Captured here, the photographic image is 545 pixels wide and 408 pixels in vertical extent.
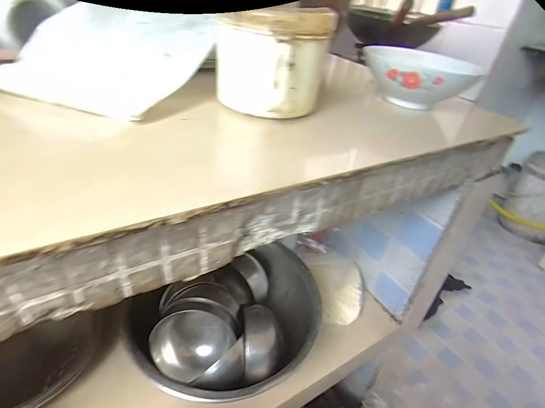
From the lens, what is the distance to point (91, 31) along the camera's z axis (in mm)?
337

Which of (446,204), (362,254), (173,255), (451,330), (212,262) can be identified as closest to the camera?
(173,255)

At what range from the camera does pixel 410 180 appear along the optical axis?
1.149 ft

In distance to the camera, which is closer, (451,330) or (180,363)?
(180,363)

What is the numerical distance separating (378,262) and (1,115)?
586 mm

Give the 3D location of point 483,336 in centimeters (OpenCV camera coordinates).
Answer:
(72.2, 45.4, 108.7)

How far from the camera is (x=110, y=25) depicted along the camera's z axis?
1.130ft

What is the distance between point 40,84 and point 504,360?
1.342 metres

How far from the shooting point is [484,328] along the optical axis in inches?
43.74

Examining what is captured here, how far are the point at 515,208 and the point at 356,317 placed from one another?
147.4 cm

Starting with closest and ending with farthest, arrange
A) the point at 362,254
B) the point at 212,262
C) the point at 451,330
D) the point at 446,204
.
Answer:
the point at 212,262 → the point at 446,204 → the point at 362,254 → the point at 451,330

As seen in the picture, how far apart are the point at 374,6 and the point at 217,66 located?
1469 millimetres

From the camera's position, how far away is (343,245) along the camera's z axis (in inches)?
26.39

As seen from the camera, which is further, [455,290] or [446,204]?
[455,290]

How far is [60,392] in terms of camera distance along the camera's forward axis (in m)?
0.427

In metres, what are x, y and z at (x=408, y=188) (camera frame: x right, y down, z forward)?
(0.153, -0.017, 0.357)

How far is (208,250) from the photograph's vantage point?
0.236 meters

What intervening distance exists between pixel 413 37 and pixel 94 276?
1299 millimetres

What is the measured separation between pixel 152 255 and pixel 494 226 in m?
1.797

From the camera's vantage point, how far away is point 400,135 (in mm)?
440

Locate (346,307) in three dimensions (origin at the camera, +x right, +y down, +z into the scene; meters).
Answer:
(0.137, 0.193, 0.590)

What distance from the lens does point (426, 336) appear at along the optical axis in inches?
41.45

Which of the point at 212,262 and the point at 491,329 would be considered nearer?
the point at 212,262
